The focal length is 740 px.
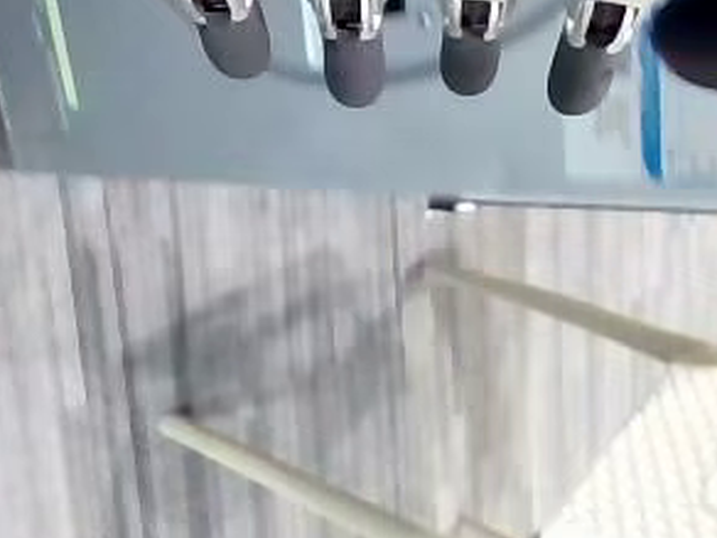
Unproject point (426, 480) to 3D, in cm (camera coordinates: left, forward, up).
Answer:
(-10.4, 113.1, -30.6)

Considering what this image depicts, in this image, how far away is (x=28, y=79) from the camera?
614 millimetres

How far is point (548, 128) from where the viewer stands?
33.0 centimetres

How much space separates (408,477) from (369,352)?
216 mm

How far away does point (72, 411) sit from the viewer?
779 mm

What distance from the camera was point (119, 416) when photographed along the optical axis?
31.86 inches

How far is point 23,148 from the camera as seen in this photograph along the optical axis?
0.655 metres

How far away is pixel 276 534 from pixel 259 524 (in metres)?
0.033

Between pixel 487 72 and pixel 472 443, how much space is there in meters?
1.090

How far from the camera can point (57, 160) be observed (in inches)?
24.45

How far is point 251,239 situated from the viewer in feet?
2.823

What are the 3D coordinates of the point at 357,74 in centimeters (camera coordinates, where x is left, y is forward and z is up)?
(0.0, 17.7, 4.6)

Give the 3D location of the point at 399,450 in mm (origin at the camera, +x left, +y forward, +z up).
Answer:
(-62, 1082, -251)

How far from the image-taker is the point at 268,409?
922mm

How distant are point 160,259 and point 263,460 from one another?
22.6cm

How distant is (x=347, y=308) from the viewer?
96.9 cm
